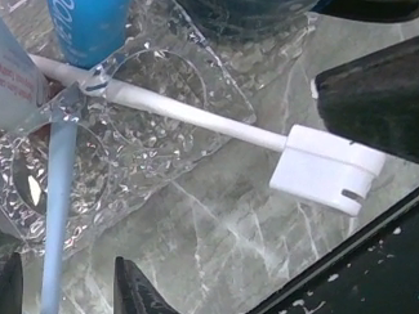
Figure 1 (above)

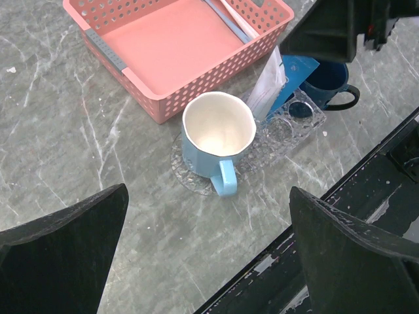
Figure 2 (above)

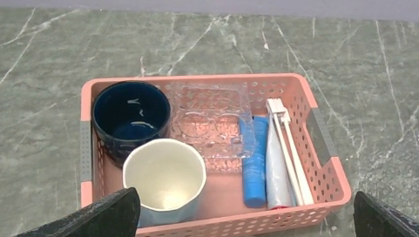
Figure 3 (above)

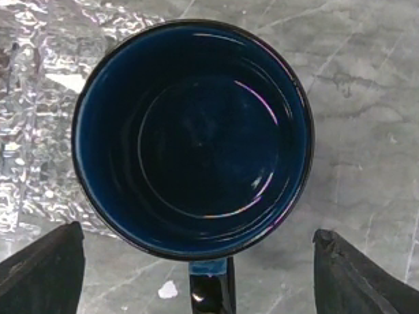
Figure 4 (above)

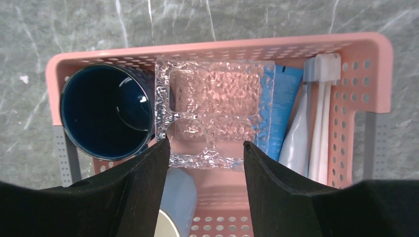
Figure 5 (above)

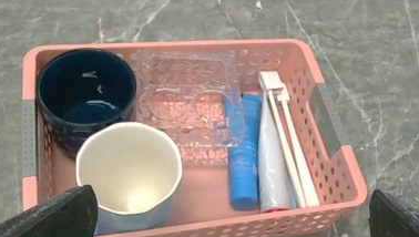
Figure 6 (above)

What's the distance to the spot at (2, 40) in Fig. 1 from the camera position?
17.7 centimeters
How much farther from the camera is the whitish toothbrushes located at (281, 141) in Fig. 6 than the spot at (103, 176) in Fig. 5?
43.7 centimeters
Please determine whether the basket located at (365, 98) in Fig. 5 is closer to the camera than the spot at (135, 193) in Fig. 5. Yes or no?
No
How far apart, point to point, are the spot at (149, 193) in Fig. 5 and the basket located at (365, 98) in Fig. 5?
19.3 centimeters
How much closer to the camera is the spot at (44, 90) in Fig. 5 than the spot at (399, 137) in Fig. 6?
30.3 centimeters
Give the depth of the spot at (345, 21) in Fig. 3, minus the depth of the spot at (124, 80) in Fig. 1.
55.0 centimeters
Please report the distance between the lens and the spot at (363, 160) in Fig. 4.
29.9 centimeters
